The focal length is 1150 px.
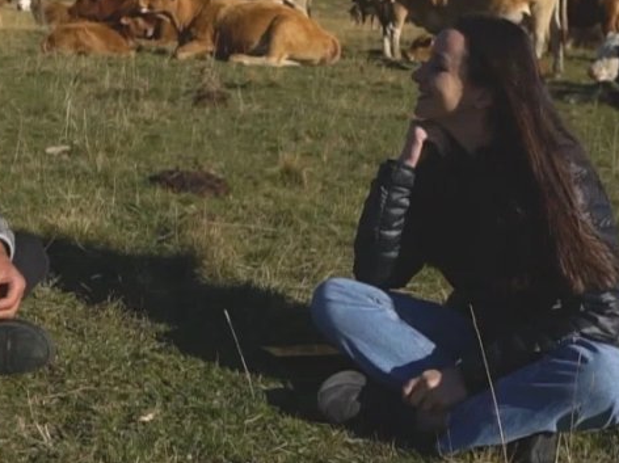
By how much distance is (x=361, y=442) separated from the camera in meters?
3.78

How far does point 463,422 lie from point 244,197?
3.42m

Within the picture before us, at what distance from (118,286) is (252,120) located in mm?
4446

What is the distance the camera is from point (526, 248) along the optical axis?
148 inches

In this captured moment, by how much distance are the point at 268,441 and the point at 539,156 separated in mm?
1257

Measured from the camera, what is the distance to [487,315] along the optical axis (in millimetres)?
4027

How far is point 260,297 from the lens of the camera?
511 centimetres

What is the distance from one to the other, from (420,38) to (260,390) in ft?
42.5

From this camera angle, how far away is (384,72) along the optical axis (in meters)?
12.9

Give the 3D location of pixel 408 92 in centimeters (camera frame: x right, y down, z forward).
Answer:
(97, -137, 1137)

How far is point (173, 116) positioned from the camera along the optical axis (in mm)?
9390

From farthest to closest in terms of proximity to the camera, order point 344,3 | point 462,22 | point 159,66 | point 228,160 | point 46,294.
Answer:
point 344,3, point 159,66, point 228,160, point 46,294, point 462,22

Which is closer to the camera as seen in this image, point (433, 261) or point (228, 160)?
point (433, 261)

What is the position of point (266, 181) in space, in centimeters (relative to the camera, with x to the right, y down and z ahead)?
(-27, -32, 731)

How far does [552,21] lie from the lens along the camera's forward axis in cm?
1611

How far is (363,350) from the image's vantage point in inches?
156

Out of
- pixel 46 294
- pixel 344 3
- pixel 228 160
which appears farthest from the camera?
pixel 344 3

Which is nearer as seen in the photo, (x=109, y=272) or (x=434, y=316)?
(x=434, y=316)

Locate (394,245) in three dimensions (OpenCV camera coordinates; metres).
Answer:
(0.30, 0.05, 4.13)

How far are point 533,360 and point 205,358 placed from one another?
4.30 ft

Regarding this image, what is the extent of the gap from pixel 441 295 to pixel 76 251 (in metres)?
1.78

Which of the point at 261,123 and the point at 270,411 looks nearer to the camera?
the point at 270,411

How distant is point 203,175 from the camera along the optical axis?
278 inches
